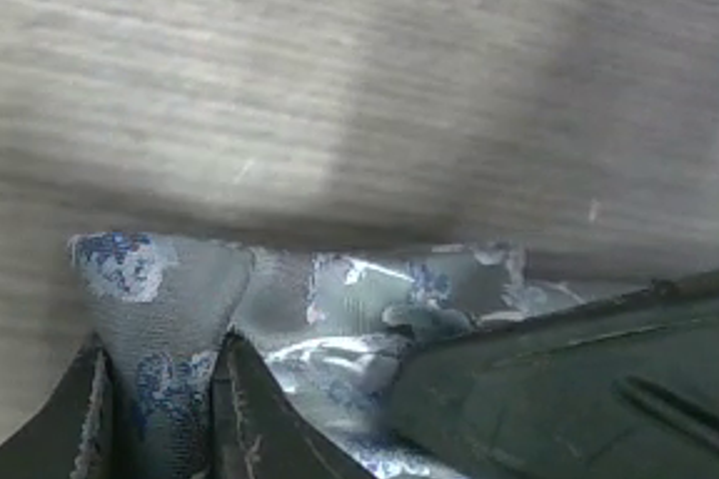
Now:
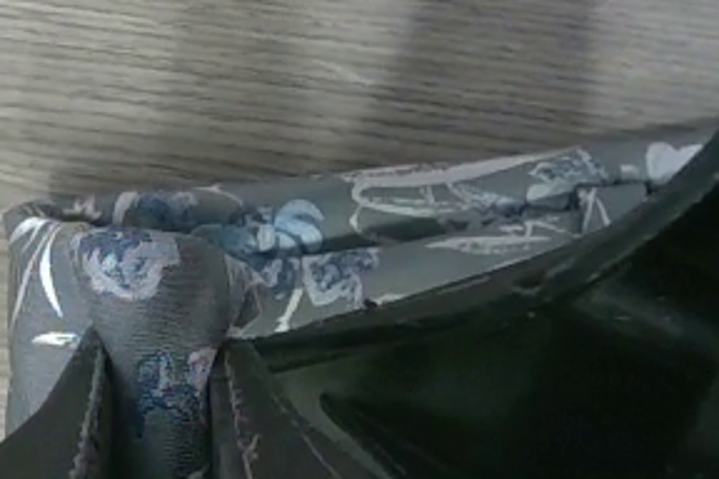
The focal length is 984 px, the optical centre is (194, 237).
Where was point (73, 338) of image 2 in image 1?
moved
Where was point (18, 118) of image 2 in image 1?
out of view
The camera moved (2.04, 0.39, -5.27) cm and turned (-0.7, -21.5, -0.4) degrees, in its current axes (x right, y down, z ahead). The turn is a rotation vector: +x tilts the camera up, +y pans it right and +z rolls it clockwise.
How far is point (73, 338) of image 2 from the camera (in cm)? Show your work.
Same point in image 1: it moved, so can't triangulate
Depth ≈ 13.0 cm
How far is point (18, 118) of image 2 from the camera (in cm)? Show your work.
Same point in image 1: out of view, so can't triangulate
Depth ≈ 20.5 cm
